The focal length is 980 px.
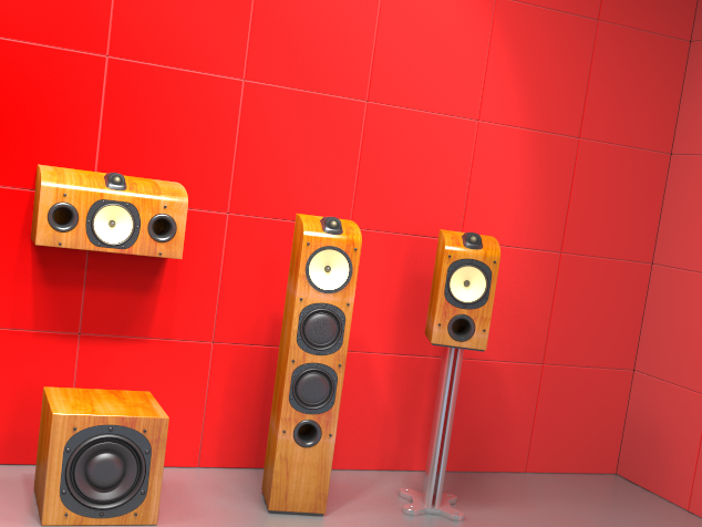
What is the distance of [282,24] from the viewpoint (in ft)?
12.2

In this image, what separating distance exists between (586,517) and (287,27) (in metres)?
2.22

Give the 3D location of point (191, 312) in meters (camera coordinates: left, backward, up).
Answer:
(0.61, -3.73, -0.19)

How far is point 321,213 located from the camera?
12.7 feet

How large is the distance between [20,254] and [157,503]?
103 centimetres

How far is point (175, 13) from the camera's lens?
3.58 metres

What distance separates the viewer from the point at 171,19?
11.7 ft

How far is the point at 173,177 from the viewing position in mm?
3645

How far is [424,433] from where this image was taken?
4163 millimetres

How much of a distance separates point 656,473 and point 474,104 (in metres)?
1.81

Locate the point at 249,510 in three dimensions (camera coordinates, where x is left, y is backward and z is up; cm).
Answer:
(35, -339, -86)

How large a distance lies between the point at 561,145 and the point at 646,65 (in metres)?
0.54

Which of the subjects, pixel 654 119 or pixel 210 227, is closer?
pixel 210 227

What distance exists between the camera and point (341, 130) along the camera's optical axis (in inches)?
152

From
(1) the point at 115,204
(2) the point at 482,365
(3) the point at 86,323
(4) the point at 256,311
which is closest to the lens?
(1) the point at 115,204

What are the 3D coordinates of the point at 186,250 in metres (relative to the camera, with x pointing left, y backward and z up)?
(0.62, -3.69, 0.05)

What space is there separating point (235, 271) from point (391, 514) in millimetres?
1087

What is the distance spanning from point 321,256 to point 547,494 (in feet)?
5.07

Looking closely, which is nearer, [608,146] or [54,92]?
[54,92]

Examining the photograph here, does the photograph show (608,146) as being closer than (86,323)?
No

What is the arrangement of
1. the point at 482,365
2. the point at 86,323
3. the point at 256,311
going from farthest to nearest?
the point at 482,365, the point at 256,311, the point at 86,323

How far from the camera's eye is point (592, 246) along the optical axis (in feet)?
14.3

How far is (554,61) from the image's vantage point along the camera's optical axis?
4170 mm
